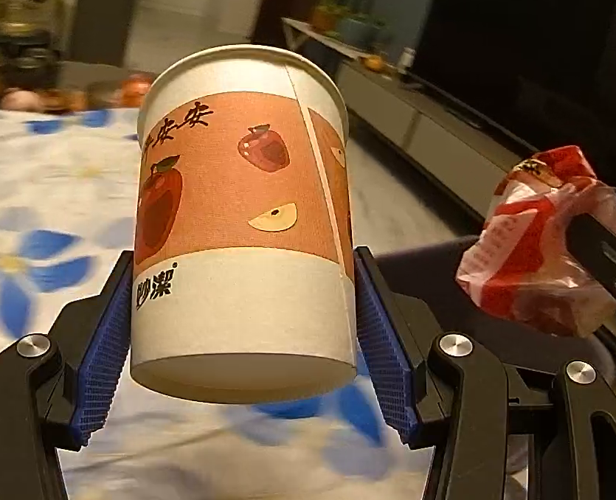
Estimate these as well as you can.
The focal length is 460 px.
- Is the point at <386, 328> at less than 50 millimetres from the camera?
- No.
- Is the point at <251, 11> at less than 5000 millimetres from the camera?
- Yes.
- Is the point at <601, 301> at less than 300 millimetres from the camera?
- Yes.
